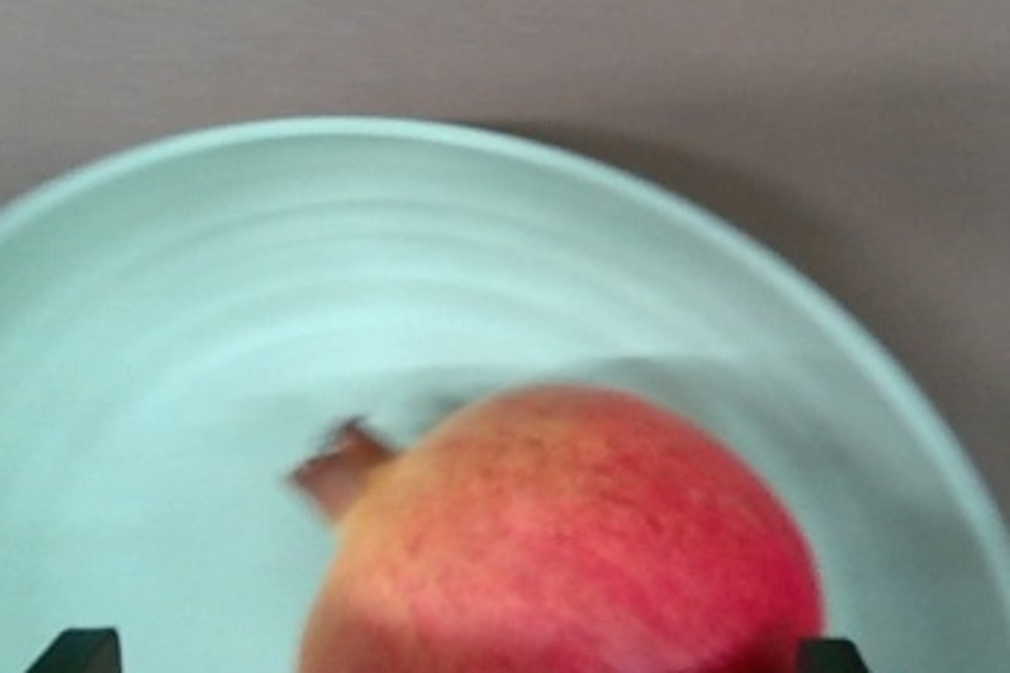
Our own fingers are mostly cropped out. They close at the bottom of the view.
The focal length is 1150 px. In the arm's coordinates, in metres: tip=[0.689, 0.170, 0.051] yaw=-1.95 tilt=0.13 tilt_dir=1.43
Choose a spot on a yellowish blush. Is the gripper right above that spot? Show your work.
Yellowish blush: at (395, 532)
Where the gripper would land: (468, 662)
Offset right in the image: about -0.011 m
Offset up in the image: about 0.018 m
Image right, in the arm's axes = (cos(yaw), sin(yaw)) = (cos(-1.95), sin(-1.95)) = (-0.370, -0.929)
Image up, in the arm's axes = (-sin(yaw), cos(yaw)) = (0.929, -0.370)
Move = offset right * image right + offset up * image up = -0.011 * (-0.370, -0.929) + 0.018 * (0.929, -0.370) = (0.021, 0.004) m
Goal = tip + move = (0.689, 0.170) + (0.021, 0.004) = (0.710, 0.174) m
Distance to move = sqrt(0.021^2 + 0.004^2) = 0.021 m
Lined up (within 0.02 m)? 0.021 >= 0.02, so no
